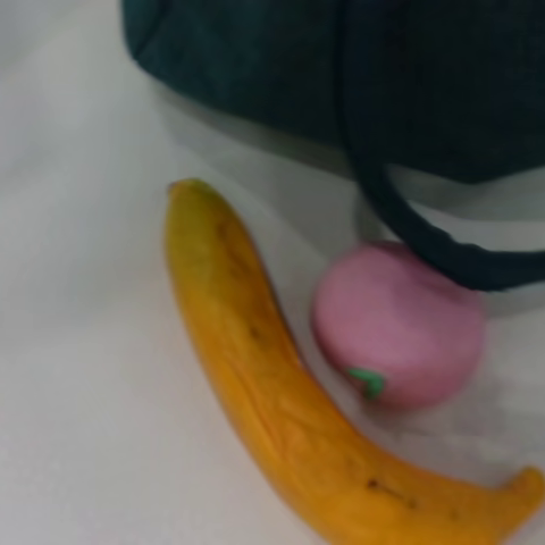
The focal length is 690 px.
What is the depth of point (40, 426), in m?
0.293
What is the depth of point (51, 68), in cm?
33.2
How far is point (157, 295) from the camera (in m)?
0.318
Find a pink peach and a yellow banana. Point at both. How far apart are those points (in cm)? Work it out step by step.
Pink peach: pixel (396, 324), depth ≈ 28.5 cm
Yellow banana: pixel (262, 397), depth ≈ 28.2 cm
Difference across the image ≈ 6.3 cm
Depth difference = 28.5 − 28.2 = 0.3 cm
Distance = √(difference across the image² + depth difference²) = √(6.3² + 0.3²) = 6.3 cm
